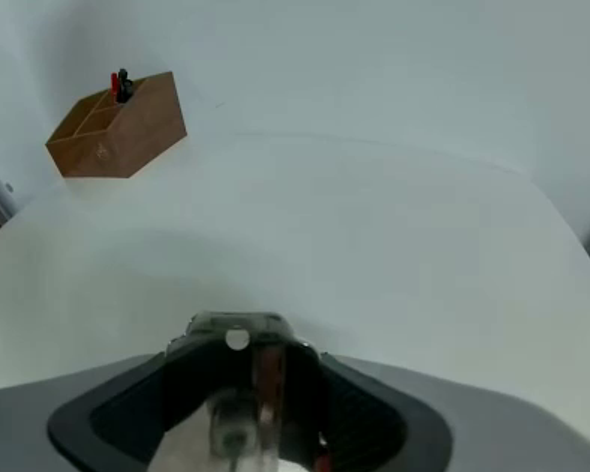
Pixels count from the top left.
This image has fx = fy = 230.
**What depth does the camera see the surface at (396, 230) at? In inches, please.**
I'd estimate 8.6 in.

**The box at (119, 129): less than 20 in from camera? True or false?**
True

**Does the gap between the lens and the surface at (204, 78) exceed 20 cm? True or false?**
True

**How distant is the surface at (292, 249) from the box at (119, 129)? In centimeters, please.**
They're about 26.7 cm apart.

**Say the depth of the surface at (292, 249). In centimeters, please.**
Depth: 19.7 cm.

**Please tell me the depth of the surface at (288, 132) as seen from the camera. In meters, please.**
Looks like 0.344 m.

